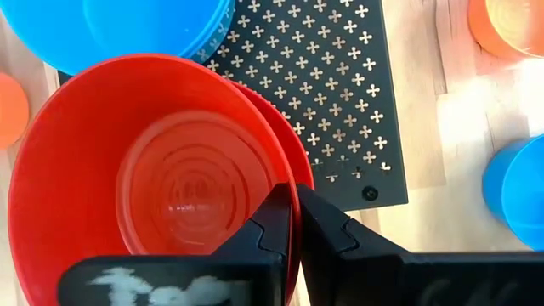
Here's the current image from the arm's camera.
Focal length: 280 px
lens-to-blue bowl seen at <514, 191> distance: 284 millimeters
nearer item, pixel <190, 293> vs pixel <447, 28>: Pixel <190, 293>
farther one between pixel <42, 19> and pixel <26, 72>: Pixel <26, 72>
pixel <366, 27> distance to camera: 168 millimeters
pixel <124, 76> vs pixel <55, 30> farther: Pixel <55, 30>
